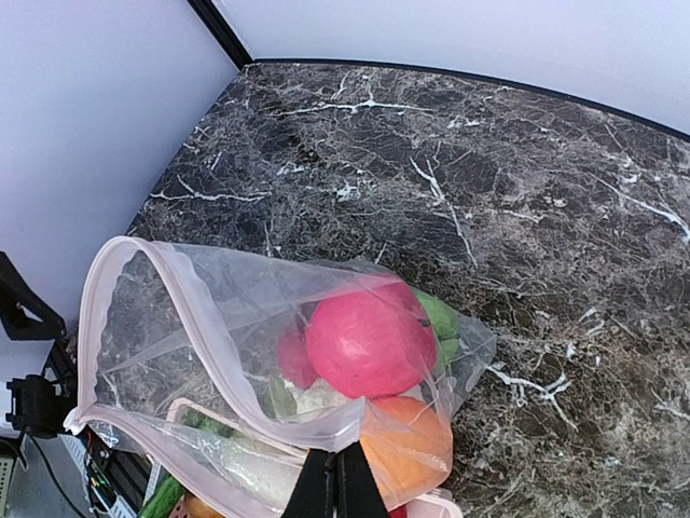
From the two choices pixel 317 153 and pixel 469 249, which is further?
pixel 317 153

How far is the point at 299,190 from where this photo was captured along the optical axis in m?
0.498

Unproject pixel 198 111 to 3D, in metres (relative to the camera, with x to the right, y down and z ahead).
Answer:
(-0.290, -0.315, 0.709)

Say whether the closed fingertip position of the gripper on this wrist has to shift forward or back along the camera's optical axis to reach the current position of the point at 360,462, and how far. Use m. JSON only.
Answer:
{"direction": "back", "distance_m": 0.018}

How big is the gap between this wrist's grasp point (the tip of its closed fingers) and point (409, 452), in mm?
95

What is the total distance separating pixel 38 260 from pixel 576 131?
87.0 cm

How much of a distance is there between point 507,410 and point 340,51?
0.615 metres

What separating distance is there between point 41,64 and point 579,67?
2.667 feet

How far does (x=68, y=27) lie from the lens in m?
0.425

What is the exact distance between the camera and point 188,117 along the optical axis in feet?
2.272

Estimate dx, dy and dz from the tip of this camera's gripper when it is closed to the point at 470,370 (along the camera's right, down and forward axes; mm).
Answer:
(128, 53, 232)

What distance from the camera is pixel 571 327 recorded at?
30.7cm

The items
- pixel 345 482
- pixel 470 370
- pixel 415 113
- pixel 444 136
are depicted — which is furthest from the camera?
pixel 415 113

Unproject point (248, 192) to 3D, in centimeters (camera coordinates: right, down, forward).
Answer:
(-12.9, -9.9, 53.3)

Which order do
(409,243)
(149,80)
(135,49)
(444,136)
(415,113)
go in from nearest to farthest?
(409,243) < (444,136) < (415,113) < (135,49) < (149,80)

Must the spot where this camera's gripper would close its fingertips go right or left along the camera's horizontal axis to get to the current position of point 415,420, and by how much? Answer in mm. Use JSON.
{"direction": "right", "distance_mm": 42}

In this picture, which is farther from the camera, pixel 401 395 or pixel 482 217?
pixel 482 217

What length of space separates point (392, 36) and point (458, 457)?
0.579 meters

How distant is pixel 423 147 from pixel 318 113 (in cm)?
18.9

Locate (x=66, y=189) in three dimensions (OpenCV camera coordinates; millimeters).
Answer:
(-477, -125, 529)

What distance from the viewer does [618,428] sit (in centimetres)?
25.1

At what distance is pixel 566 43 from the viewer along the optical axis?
13.94 inches

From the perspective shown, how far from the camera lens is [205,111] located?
723mm

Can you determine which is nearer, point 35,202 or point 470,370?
point 470,370

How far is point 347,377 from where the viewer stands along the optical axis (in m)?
0.196

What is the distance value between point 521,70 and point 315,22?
354 millimetres

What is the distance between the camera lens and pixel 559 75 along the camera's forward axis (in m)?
0.404
